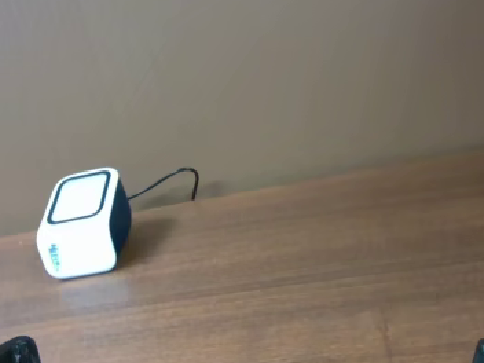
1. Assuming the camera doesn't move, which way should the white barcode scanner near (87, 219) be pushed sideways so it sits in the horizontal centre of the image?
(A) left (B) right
(B)
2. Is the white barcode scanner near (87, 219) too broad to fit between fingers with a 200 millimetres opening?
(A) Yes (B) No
(B)
